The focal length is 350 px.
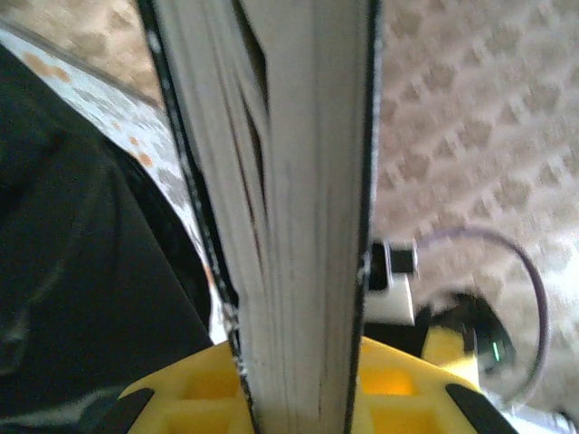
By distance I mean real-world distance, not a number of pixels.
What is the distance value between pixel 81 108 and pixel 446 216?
27.25 inches

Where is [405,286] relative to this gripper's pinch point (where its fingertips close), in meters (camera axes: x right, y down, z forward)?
(0.081, 0.016, 0.164)

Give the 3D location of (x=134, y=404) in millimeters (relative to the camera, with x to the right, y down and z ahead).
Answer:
(-27, 32, 59)

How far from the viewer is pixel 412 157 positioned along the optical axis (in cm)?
74.7

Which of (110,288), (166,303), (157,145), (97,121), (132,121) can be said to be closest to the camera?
(110,288)

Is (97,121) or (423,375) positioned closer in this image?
(423,375)

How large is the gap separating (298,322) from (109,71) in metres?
0.78

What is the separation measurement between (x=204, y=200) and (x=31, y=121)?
303 millimetres

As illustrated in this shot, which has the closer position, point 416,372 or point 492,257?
point 416,372

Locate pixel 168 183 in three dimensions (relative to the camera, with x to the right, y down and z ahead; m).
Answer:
(-0.237, -0.066, 0.673)

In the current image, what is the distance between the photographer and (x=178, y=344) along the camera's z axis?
289mm

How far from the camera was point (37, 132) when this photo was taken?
0.891 ft

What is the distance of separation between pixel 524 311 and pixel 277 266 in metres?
0.81

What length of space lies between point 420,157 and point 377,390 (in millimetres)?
735

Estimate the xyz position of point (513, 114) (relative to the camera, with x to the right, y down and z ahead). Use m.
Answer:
(0.442, -0.207, 0.699)

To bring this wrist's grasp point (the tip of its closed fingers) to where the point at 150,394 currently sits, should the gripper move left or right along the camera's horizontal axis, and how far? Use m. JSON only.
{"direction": "left", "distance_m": 0.027}

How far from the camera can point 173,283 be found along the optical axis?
321 mm

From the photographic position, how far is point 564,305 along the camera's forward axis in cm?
66.7

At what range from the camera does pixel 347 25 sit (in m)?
0.04

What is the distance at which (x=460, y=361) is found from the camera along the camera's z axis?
0.593 ft

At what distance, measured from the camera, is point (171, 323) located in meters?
0.29

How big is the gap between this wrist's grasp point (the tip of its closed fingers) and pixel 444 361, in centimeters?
12.7

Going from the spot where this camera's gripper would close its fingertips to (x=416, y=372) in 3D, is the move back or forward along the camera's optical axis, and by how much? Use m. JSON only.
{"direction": "back", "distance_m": 0.026}

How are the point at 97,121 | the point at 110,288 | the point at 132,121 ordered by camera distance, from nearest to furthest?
1. the point at 110,288
2. the point at 97,121
3. the point at 132,121

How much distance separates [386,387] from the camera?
0.07 m

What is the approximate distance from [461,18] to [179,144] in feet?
2.87

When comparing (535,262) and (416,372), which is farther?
(535,262)
